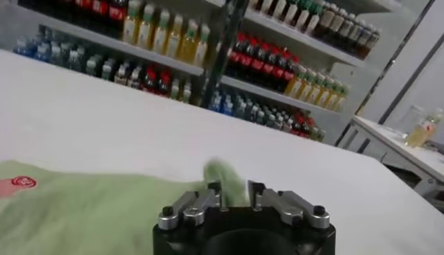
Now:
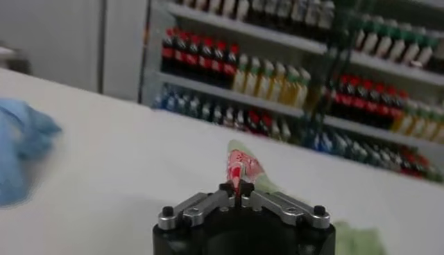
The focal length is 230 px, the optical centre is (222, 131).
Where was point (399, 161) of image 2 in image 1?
[291, 122]
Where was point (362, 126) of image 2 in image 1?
[259, 88]
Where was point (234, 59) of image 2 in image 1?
[121, 2]
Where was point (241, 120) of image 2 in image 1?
[135, 77]
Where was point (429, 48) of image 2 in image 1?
[317, 15]
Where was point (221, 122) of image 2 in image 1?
[112, 79]
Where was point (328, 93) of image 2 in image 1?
[225, 52]
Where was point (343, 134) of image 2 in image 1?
[245, 96]
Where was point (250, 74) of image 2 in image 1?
[143, 22]
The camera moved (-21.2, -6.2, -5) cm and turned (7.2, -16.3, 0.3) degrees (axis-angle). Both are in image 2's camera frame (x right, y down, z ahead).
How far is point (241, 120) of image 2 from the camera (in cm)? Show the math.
In image 1: (135, 77)
Lens distortion: small
With the camera's turn undone = (135, 77) rotated by (-7.2, 16.3, -0.3) degrees = (205, 110)
Parallax in x = 205 - 241 = -36 px
Pixels from centre = 205 - 222 = -17 px
Depth = (focal length * move right - pixels from centre * move ahead) / parallax = (230 * (-21.2) - (-17) * (-5)) / (-36) = (-4876 - 85) / (-36) = -4961 / (-36) = 137.8 cm
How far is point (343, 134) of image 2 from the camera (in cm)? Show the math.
In image 1: (245, 96)
Lens distortion: small
With the camera's turn undone = (245, 96) rotated by (-7.2, 16.3, -0.3) degrees = (314, 124)
Parallax in x = 314 - 343 = -29 px
Pixels from centre = 314 - 222 = 92 px
Depth = (focal length * move right - pixels from centre * move ahead) / parallax = (230 * (-21.2) - 92 * (-5)) / (-29) = (-4876 - (-460)) / (-29) = -4416 / (-29) = 152.3 cm
